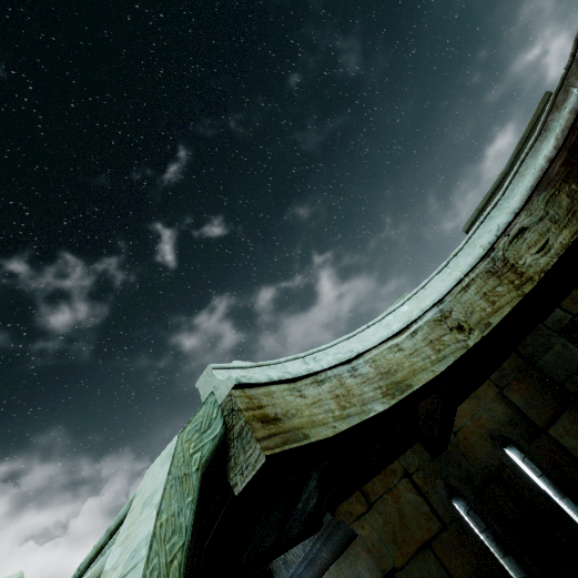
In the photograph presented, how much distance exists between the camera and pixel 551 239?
7.97ft

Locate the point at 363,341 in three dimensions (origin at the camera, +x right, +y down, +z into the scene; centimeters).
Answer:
(58, 40, 279)

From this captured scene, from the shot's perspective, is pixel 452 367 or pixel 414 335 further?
pixel 414 335

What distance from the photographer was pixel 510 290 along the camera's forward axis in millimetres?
2546

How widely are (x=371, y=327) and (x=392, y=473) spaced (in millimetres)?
2738

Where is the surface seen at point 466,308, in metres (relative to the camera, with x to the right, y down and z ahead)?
(1.35, 0.15, 2.66)

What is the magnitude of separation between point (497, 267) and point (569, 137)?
1005mm

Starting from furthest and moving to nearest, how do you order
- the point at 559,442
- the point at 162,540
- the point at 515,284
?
the point at 559,442 > the point at 515,284 > the point at 162,540

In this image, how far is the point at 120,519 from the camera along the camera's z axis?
2.18m

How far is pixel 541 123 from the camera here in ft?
8.02

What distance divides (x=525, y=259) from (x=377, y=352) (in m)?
1.28

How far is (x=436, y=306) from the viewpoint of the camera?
2767mm

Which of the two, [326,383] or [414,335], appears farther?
[414,335]

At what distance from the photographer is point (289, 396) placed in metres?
2.18

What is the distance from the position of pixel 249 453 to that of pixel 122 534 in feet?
1.92

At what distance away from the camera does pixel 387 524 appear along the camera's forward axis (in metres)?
4.28

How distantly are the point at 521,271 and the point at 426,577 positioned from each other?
348cm

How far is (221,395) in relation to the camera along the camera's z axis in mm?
2050

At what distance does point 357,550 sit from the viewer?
425 cm

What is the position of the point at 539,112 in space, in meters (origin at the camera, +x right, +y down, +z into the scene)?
(3.49, -2.46, 4.64)

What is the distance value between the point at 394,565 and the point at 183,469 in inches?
143

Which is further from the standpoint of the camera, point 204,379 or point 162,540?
point 204,379

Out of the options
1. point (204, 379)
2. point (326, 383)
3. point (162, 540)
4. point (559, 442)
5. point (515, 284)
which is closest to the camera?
point (162, 540)
